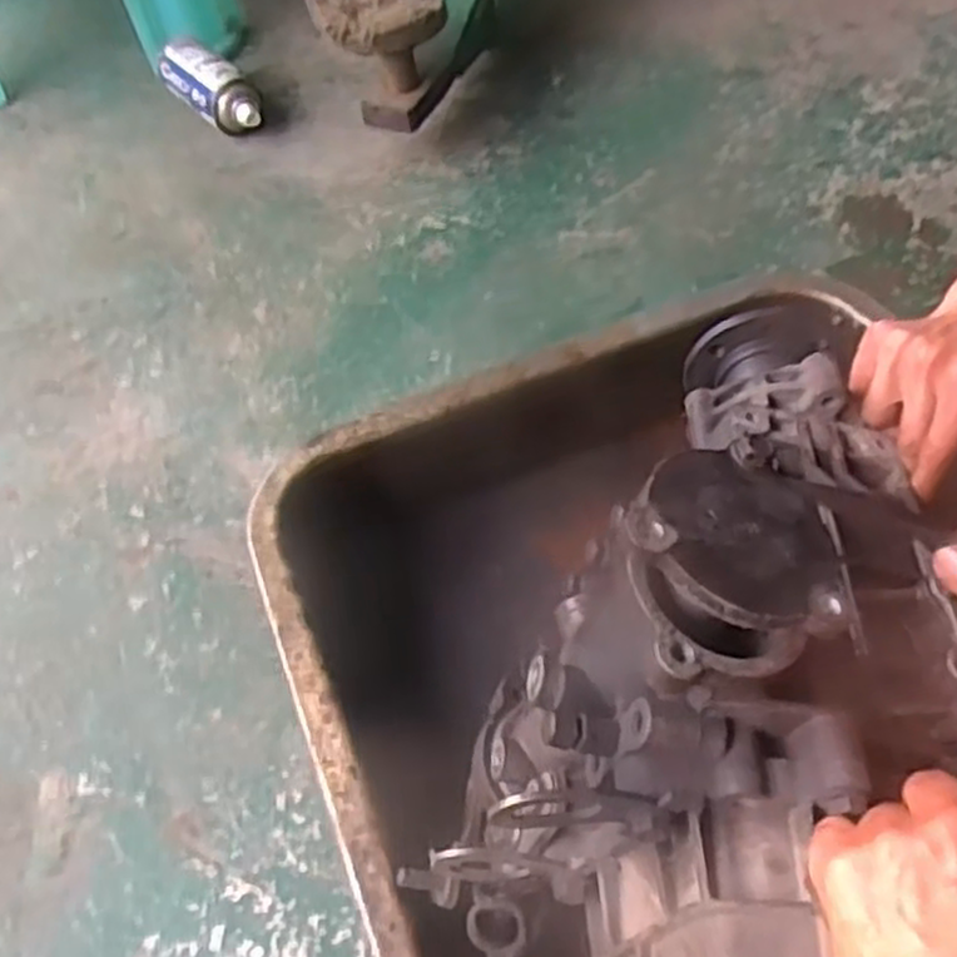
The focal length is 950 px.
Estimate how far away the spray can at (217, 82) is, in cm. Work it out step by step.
Opposite edges: (164, 46), (261, 126)
Actual span ~ 13.4 cm
Span in the image = sqrt((261 - 164)**2 + (126 - 46)**2) = 126 px
Distance = focal length * actual span / span in the image = 950 * 13.4 / 126 = 101.0 cm
